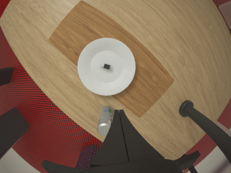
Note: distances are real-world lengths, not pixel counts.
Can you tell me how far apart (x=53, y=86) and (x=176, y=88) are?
550mm

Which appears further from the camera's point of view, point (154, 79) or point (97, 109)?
point (97, 109)

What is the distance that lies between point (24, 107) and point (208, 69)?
7.674 ft

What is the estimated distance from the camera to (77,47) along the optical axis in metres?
0.342

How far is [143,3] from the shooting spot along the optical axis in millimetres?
299

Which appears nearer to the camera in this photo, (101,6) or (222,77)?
(101,6)

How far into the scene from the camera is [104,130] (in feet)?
0.906

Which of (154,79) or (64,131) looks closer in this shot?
(154,79)

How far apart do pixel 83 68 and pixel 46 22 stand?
30.0 centimetres

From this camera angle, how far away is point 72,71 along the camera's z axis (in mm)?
365

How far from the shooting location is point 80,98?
15.45 inches

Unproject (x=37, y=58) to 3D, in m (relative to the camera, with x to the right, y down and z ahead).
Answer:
(-0.359, -0.128, 0.345)

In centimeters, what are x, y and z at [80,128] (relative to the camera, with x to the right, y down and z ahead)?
(-50.6, 60.8, 127.7)

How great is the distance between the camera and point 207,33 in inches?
12.59

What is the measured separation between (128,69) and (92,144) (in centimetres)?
145.0

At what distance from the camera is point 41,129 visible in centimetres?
130.2

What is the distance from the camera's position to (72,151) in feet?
4.641

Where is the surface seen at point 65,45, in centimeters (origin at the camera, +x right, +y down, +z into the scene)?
(-20.1, -16.3, 33.7)

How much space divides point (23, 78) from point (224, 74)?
2.322 m

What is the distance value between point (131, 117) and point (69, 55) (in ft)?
1.221

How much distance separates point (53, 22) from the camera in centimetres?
30.9

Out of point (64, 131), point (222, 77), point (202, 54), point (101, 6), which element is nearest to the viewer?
point (101, 6)

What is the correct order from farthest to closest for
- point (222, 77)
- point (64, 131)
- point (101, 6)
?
1. point (64, 131)
2. point (222, 77)
3. point (101, 6)
